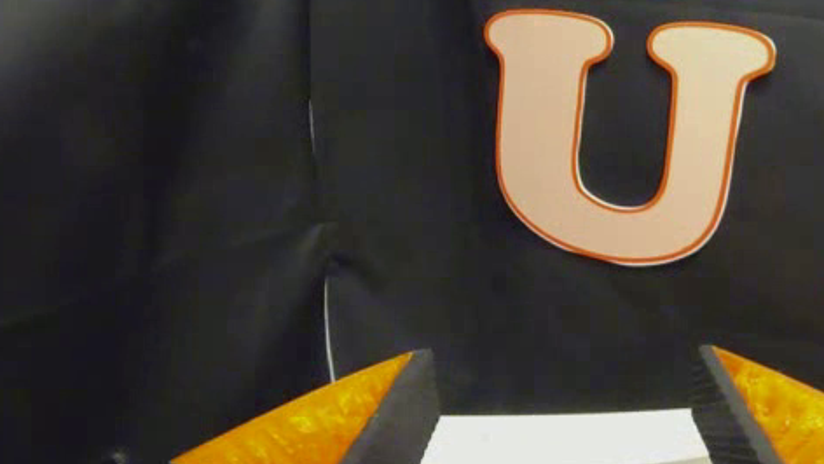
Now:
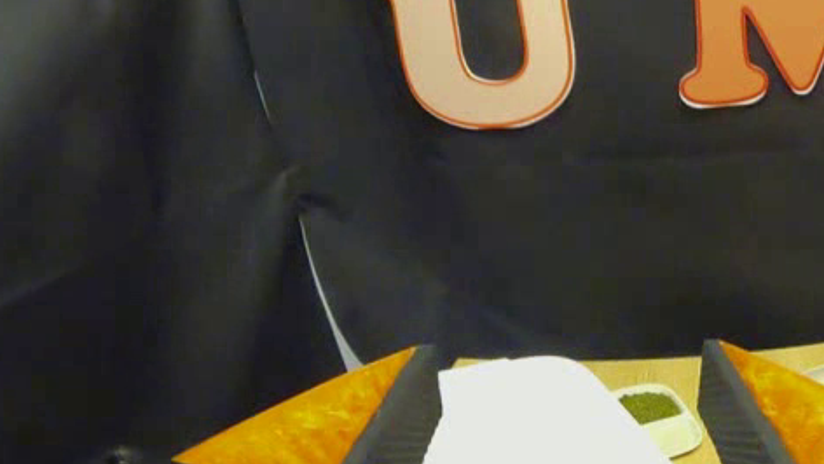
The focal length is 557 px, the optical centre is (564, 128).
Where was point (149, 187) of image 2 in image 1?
[143, 230]
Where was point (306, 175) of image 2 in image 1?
[342, 234]
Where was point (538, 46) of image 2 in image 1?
[682, 178]
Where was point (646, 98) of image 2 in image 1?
[786, 265]
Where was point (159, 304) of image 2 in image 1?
[132, 364]
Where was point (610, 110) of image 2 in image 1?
[738, 268]
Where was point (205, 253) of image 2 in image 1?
[198, 312]
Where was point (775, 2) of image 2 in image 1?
out of view
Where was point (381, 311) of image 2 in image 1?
hidden
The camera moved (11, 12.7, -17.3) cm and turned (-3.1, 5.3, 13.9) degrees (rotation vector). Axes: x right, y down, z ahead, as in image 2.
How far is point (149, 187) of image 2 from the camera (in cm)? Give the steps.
Match in image 1: (143, 230)
Lens distortion: too large to triangulate
Estimated depth ~ 62.7 cm
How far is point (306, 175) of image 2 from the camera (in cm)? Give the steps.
Match in image 1: (342, 234)
Lens distortion: too large to triangulate
Estimated depth ~ 92.8 cm
